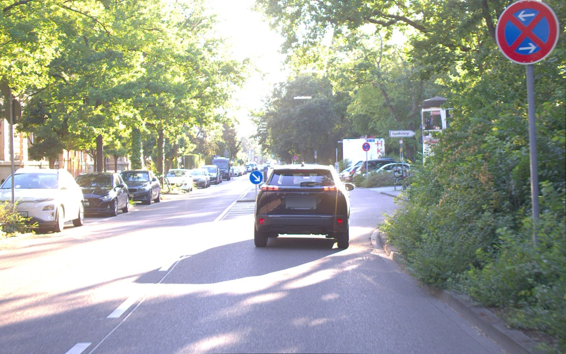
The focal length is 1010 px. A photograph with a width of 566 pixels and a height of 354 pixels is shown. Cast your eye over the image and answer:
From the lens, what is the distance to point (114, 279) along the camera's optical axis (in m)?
13.5

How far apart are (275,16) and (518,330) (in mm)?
24816

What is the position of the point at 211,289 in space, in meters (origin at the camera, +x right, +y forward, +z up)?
(-0.85, 12.40, -1.42)

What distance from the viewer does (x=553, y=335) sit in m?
7.69

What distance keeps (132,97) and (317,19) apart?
928 centimetres

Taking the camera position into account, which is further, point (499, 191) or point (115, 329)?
point (499, 191)

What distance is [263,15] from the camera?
35.1 meters

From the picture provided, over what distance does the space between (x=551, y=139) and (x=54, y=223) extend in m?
16.0

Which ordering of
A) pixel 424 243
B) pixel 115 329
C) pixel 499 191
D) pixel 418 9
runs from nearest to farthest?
pixel 115 329 < pixel 499 191 < pixel 424 243 < pixel 418 9

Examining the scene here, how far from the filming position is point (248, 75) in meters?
56.8

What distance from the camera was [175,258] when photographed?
16.2 m

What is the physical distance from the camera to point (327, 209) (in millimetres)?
17807

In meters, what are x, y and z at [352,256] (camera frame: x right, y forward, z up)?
(1.20, 16.97, -1.39)

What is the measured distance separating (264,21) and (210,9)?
24.4 m

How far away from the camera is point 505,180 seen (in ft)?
42.6

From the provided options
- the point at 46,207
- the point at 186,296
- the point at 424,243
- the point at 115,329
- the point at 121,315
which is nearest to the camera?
the point at 115,329

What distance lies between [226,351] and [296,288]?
439 cm

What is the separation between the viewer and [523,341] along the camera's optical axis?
26.8 ft

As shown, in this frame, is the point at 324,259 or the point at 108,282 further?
the point at 324,259

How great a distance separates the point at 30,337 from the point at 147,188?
34.1 metres

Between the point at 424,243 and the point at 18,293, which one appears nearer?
the point at 18,293

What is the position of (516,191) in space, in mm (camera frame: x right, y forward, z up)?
(2922, 12558, -225)

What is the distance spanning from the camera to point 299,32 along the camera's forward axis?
31.9 m
